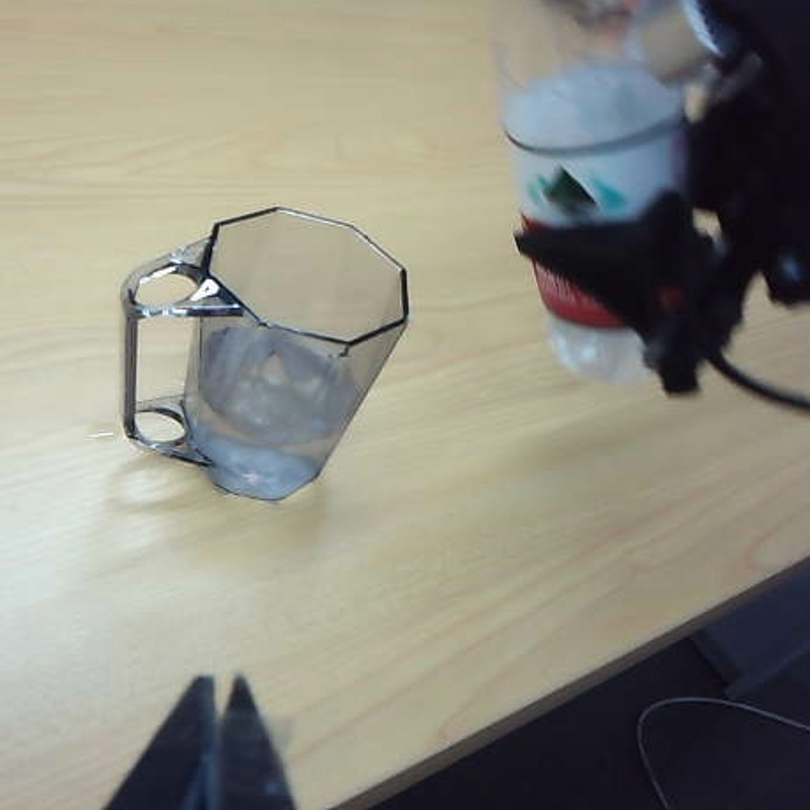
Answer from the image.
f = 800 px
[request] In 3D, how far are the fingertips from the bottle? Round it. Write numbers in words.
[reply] Twenty-five centimetres
